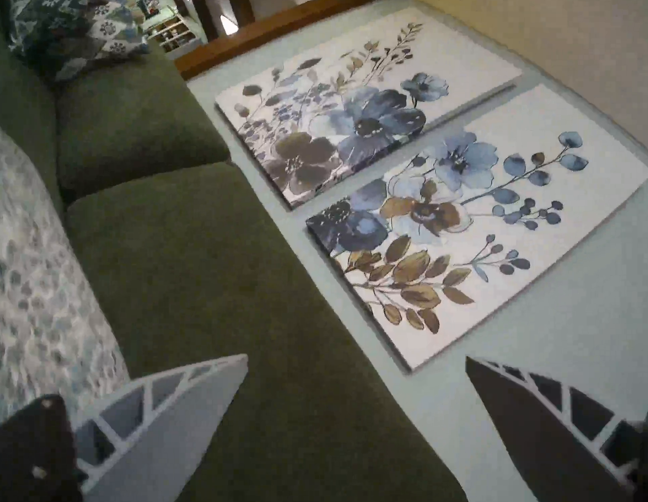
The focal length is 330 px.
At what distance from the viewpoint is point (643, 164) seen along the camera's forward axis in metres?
1.022

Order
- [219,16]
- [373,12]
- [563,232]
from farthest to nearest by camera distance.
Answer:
[219,16]
[373,12]
[563,232]

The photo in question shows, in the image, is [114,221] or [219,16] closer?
[114,221]

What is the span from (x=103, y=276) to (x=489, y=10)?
1.985m

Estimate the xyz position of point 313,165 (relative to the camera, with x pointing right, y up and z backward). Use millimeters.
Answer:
(-45, 332, -1274)

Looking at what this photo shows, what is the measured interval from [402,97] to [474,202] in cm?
60.0

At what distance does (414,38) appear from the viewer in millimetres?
1559

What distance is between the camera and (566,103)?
121.8cm

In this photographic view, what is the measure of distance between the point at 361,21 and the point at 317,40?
29.6 centimetres

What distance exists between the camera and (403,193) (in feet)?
3.740

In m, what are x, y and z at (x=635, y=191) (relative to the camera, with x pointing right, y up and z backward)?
(1.133, 0.236, -0.981)

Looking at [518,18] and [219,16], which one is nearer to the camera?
[518,18]

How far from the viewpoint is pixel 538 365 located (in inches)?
32.17

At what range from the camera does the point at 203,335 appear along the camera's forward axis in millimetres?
563

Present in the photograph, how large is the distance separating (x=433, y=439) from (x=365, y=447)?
42.2 centimetres

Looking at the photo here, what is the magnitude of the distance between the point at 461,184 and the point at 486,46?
3.199ft

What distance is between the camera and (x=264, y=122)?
4.718ft

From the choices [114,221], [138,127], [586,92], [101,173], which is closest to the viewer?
[114,221]

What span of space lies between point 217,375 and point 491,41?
204.0 cm

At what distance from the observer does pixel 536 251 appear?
95.1 cm

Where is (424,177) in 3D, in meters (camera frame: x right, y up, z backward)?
(0.355, 0.271, -1.157)

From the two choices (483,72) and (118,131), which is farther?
(483,72)

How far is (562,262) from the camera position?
36.75 inches
